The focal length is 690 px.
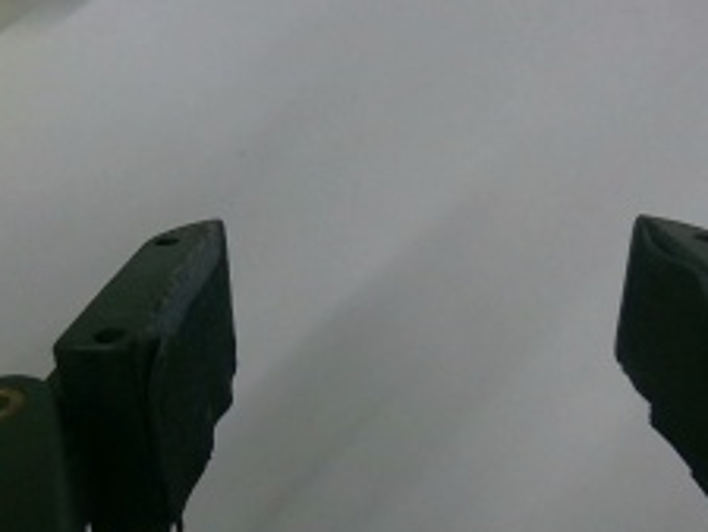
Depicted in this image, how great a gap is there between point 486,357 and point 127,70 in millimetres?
122

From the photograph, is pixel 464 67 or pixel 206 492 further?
pixel 464 67

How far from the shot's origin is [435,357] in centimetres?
17.3

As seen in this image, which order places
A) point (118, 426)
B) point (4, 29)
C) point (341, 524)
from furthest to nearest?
point (4, 29) → point (341, 524) → point (118, 426)

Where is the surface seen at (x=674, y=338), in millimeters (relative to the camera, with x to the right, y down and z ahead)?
(43, 10, 89)

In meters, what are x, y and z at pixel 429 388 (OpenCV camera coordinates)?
(0.019, 0.031, 0.171)

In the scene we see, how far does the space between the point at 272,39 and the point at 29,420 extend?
0.146m

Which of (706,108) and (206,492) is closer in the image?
(206,492)

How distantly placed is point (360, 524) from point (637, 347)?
0.090m

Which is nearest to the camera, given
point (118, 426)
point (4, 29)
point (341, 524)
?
point (118, 426)

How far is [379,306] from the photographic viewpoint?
0.575 ft

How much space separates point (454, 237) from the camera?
0.181m

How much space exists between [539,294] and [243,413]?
0.082 m

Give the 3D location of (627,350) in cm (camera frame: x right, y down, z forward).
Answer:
(4.1, 1.3, 10.1)

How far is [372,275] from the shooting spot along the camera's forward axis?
17.7 cm

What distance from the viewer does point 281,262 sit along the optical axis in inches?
6.97

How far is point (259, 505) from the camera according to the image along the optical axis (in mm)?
161

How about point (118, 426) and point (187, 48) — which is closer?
point (118, 426)

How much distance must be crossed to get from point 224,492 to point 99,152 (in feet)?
0.305

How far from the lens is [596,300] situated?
0.179 m

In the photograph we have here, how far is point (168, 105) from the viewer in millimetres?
187

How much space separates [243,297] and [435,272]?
5.0 cm

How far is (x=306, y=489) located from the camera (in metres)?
0.163
